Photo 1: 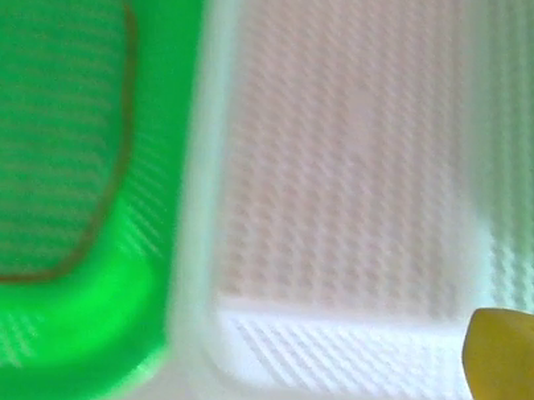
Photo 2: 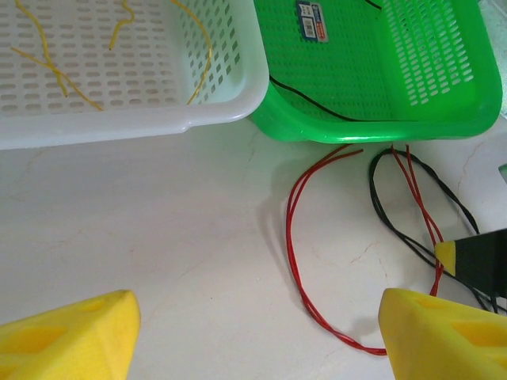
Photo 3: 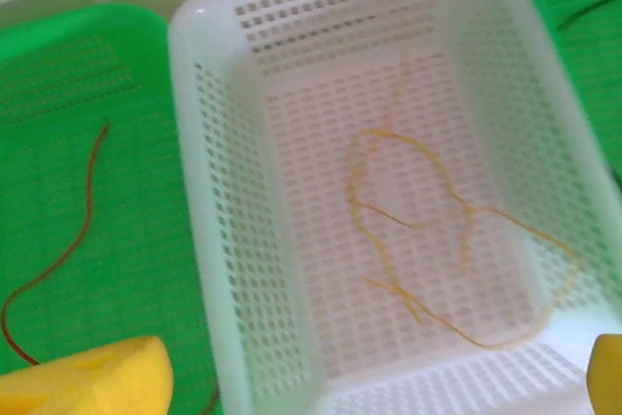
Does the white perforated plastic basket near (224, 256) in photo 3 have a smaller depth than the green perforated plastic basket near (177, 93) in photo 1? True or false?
False

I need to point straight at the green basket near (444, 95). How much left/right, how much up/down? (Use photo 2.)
20.4 centimetres right; 1.9 centimetres up

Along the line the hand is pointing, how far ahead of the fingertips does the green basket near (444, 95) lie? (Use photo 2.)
Approximately 28.1 centimetres

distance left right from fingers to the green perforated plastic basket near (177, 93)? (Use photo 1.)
2.2 centimetres left

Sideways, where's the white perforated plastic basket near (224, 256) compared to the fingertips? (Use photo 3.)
9.9 centimetres left

